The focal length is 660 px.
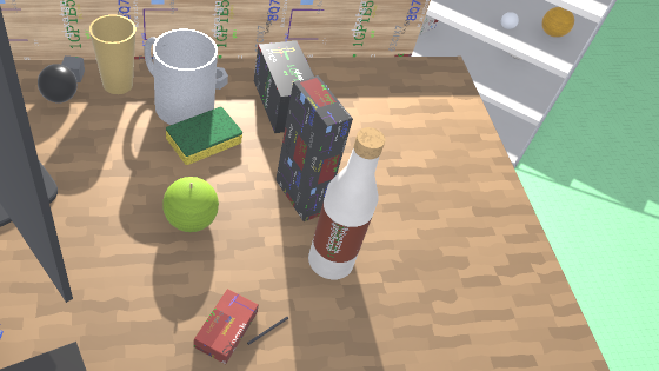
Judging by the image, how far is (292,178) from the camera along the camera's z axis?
0.895 m

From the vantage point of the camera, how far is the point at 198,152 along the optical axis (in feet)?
3.053

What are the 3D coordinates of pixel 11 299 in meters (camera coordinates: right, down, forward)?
(-0.379, 0.136, 0.753)

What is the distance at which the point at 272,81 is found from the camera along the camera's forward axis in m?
0.975

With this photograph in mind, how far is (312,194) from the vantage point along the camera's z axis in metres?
0.865

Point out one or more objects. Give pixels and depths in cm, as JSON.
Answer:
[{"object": "box", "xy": [226, 326], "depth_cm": 76.1}, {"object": "cup", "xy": [114, 54], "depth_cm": 93.4}, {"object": "sponge", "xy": [204, 136], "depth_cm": 94.3}]

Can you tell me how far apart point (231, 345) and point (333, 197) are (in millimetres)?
206

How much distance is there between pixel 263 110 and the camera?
3.391 feet

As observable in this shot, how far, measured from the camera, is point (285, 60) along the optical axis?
100.2 cm

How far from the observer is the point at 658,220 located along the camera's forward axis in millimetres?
1938

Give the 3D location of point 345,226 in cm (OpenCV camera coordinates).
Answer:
(1.7, 4.8, 77.0)

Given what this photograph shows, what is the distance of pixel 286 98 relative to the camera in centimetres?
95.5
